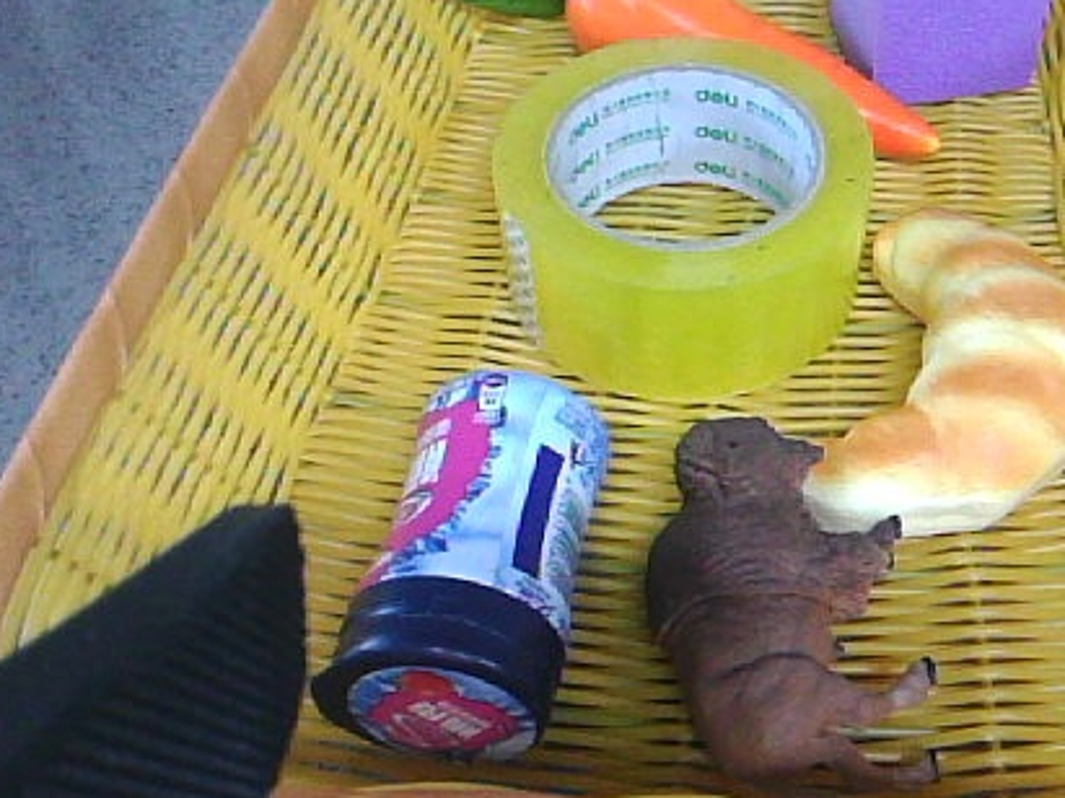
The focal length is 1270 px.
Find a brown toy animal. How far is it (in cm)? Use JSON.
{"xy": [778, 597], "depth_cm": 28.9}
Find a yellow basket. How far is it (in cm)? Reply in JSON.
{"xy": [193, 195], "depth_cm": 32.3}
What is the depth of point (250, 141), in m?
0.348
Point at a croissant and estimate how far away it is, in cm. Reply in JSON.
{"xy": [973, 376], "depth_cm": 32.1}
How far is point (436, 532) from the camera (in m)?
0.274
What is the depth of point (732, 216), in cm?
41.9
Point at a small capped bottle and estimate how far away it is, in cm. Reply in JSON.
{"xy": [472, 560], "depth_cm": 26.8}
